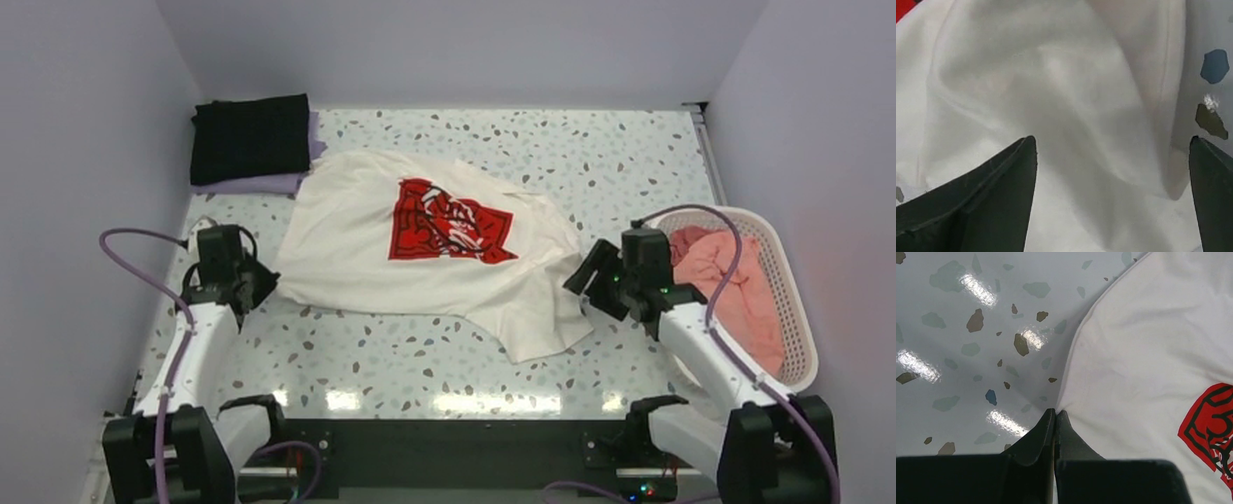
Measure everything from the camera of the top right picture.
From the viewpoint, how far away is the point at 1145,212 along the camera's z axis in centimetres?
21.0

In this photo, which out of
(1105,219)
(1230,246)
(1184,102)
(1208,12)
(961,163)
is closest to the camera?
(1230,246)

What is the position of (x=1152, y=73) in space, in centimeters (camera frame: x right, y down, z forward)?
(3.8, -2.3, 17.1)

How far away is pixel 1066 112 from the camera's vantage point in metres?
0.181

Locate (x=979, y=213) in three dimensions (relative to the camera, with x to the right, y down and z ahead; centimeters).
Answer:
(-1.8, 1.9, 9.2)

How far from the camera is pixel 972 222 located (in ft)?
0.288

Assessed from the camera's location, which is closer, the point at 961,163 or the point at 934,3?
the point at 934,3

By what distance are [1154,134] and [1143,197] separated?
4.6 centimetres

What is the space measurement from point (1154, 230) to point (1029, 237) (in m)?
0.098

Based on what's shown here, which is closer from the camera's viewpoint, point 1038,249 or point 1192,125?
point 1192,125

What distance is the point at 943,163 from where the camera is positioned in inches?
10.41

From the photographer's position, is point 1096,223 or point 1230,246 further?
point 1096,223

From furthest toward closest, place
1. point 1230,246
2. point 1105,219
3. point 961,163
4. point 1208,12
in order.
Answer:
point 961,163, point 1105,219, point 1208,12, point 1230,246

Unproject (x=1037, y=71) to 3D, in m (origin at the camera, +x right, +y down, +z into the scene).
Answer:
(-0.011, -0.023, 0.175)

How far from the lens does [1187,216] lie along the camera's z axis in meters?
0.202

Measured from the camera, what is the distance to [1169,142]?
181 millimetres

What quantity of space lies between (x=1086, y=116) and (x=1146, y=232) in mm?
77

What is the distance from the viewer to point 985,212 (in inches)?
3.79

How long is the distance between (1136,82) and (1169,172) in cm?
4.8

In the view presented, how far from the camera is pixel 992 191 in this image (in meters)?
0.100

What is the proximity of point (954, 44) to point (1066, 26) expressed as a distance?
0.045 meters

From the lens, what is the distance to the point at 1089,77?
0.557ft

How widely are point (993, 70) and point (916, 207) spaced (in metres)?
0.092
